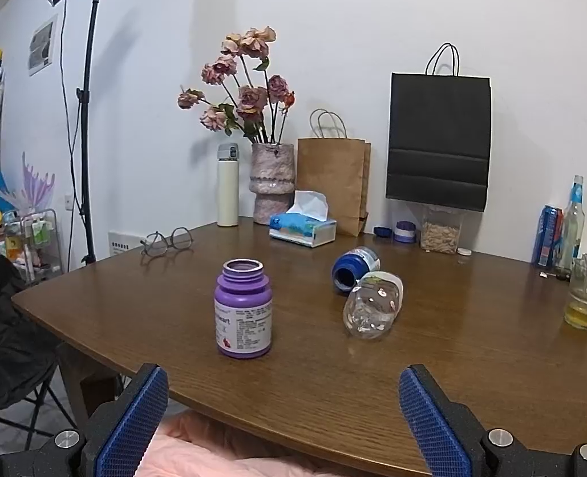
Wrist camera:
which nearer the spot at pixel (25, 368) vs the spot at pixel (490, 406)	the spot at pixel (490, 406)
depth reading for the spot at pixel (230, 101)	110.6cm
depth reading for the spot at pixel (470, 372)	34.3cm
